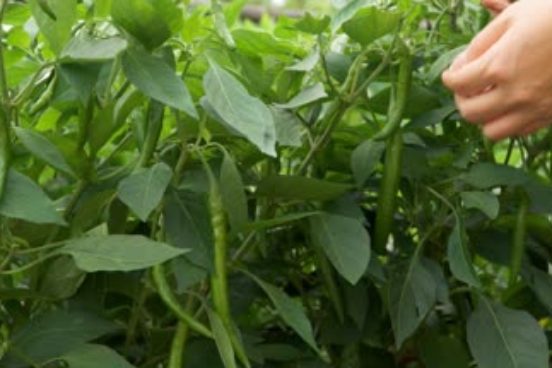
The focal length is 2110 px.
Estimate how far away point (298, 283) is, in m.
1.845
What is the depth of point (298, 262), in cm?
184.3
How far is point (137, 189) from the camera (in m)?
1.544
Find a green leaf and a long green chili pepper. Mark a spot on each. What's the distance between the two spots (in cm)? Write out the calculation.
Green leaf: at (118, 252), depth ~ 154.3 cm
Long green chili pepper: at (223, 266), depth ~ 159.1 cm
Difference in the image plane ~ 7.6 cm
Depth difference = 159.1 - 154.3 = 4.8 cm
Total distance = sqrt(difference in the image plane**2 + depth difference**2) = sqrt(7.6**2 + 4.8**2) = 9.0 cm
